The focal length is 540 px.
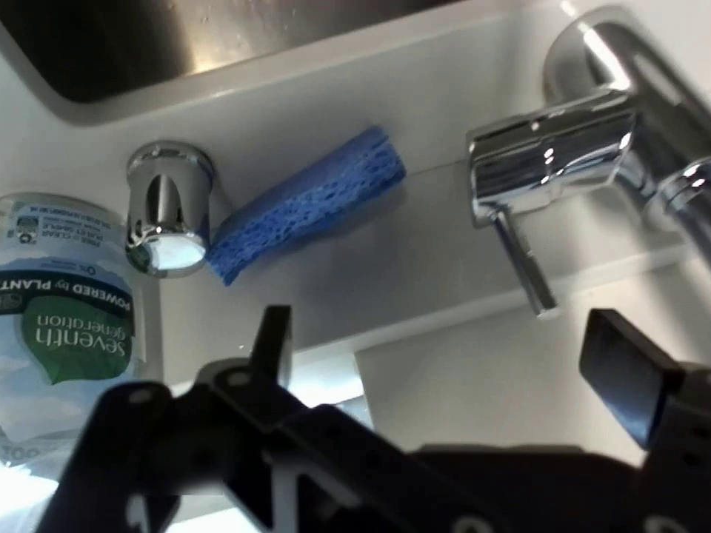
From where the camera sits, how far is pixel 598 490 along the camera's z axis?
0.088 meters

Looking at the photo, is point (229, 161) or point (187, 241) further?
point (229, 161)

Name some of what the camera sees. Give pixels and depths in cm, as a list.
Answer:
- lever (527, 263): 24.8 cm
- soap bottle (56, 318): 25.3 cm
- blue sponge (309, 205): 26.7 cm
- chrome cap (170, 207): 27.1 cm

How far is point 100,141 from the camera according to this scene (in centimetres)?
27.7

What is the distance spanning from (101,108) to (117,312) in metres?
0.107

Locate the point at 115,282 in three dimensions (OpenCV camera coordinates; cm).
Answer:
(-12.9, 0.9, 28.8)

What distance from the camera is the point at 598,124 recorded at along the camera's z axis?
263 millimetres

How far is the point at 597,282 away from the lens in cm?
32.4

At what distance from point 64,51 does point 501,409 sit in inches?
12.04

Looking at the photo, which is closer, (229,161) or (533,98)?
(229,161)

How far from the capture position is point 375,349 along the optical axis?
0.321 m

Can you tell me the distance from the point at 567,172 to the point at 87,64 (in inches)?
10.29

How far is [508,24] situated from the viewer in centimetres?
28.5

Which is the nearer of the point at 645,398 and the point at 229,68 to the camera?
the point at 645,398

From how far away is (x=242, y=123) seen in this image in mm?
290

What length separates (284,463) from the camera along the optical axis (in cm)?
9.3

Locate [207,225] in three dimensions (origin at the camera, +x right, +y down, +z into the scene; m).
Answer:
(-0.078, -0.022, 0.283)

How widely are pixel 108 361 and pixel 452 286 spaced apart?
0.615 feet
